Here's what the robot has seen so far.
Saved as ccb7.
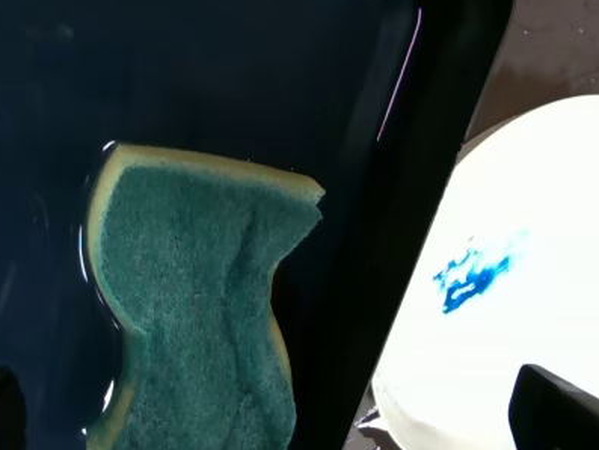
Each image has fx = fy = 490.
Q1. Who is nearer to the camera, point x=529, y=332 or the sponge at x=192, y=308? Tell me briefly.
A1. Going with the sponge at x=192, y=308.

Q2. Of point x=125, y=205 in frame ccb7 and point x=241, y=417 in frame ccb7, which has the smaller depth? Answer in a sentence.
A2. I'd say point x=125, y=205 in frame ccb7.

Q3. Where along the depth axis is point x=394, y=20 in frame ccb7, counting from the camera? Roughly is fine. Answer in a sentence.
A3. It's 0.18 m away.

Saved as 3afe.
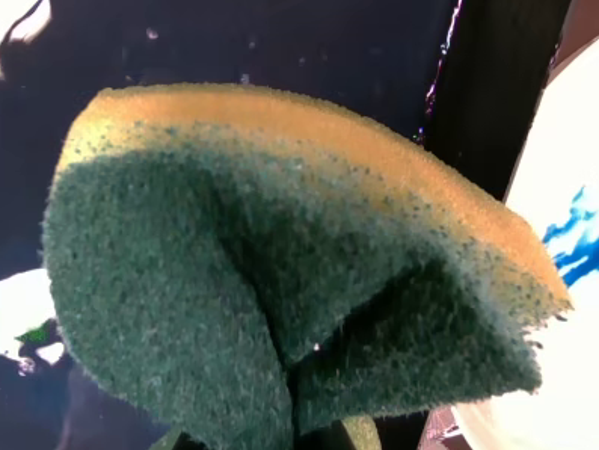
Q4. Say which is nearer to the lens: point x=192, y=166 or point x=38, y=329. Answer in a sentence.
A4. Point x=192, y=166 is closer to the camera.

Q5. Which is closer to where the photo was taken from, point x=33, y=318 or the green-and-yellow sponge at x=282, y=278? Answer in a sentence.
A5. The green-and-yellow sponge at x=282, y=278 is closest.

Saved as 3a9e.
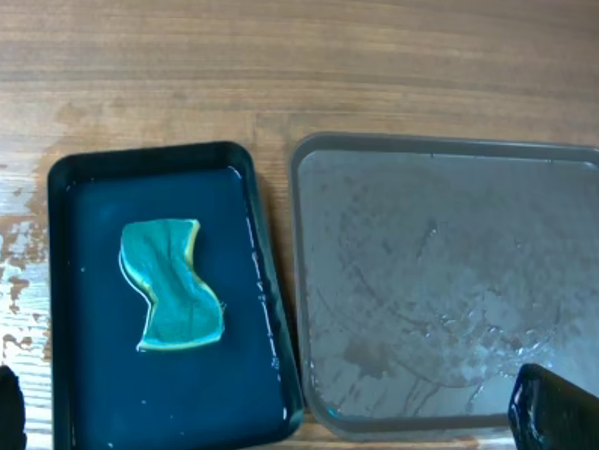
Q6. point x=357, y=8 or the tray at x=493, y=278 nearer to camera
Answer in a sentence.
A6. The tray at x=493, y=278 is closest.

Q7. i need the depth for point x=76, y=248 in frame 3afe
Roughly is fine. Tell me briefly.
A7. Estimated at 0.06 m.

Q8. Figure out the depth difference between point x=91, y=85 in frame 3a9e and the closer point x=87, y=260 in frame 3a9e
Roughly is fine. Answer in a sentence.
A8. Point x=91, y=85 in frame 3a9e is 0.08 m farther back.

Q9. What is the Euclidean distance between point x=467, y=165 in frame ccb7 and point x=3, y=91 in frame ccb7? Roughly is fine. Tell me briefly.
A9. Looks like 0.16 m.

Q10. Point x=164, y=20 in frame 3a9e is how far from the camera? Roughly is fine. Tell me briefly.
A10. Close to 0.57 m.

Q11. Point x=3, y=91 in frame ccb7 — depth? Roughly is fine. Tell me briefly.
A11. Looks like 0.14 m.

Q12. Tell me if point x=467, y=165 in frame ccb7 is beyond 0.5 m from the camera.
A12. No.

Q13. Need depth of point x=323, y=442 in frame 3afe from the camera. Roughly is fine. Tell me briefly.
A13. About 0.07 m.

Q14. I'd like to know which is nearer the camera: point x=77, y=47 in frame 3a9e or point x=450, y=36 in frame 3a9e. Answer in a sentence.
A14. That would be point x=77, y=47 in frame 3a9e.

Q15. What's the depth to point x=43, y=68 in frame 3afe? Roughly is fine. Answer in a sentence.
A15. It's 0.12 m away.

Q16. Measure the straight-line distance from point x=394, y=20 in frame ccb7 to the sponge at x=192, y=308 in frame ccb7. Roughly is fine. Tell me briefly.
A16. Approximately 0.12 m.

